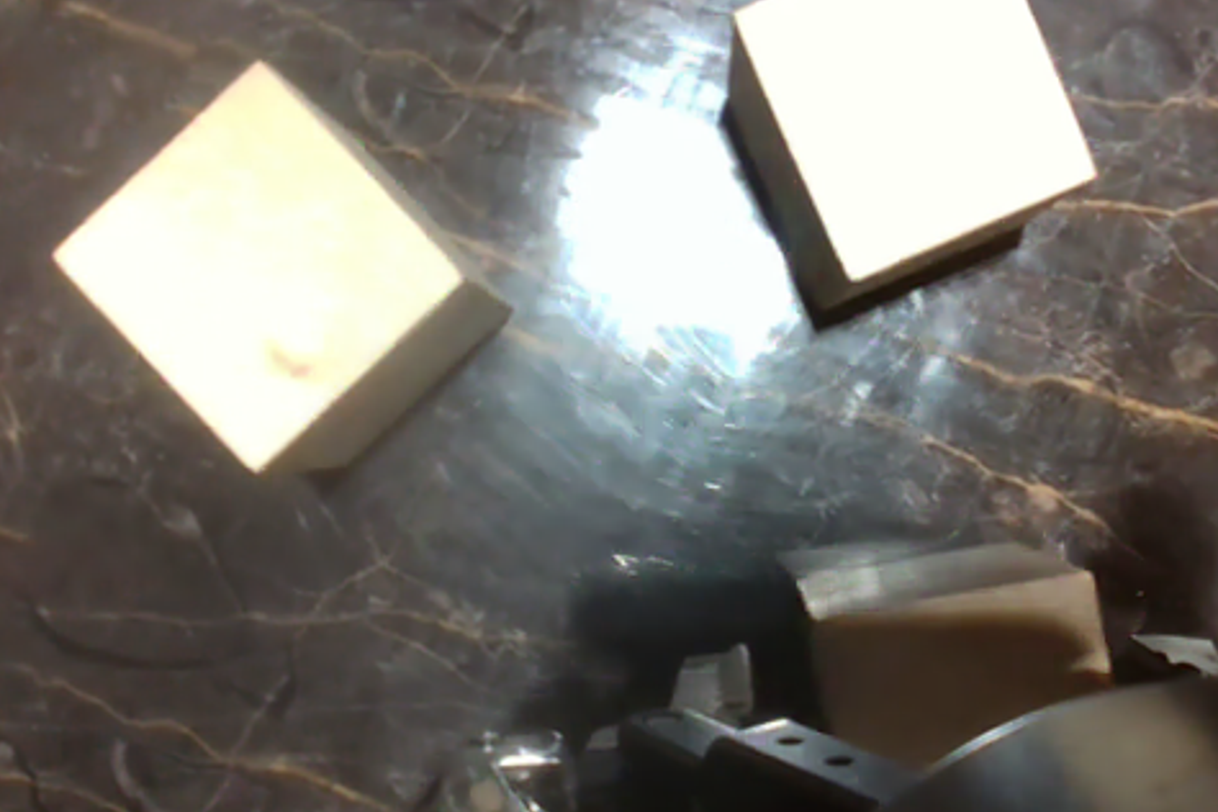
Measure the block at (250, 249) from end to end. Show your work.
Physical span ≈ 6.2 cm
Endpoints: (159, 152), (401, 411)
Apparent span = √((401 − 159)² + (411 − 152)²) = 354 px
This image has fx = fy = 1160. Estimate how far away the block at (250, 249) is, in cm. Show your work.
Distance from the camera = focal length × physical span / apparent span = 1160 × 6.2 / 354 = 20.3 cm
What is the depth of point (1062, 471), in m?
0.248
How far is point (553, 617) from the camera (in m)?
0.244
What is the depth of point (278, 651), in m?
0.242
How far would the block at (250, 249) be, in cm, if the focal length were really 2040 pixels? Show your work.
Distance from the camera = focal length × physical span / apparent span = 2040 × 6.2 / 354 = 35.7 cm
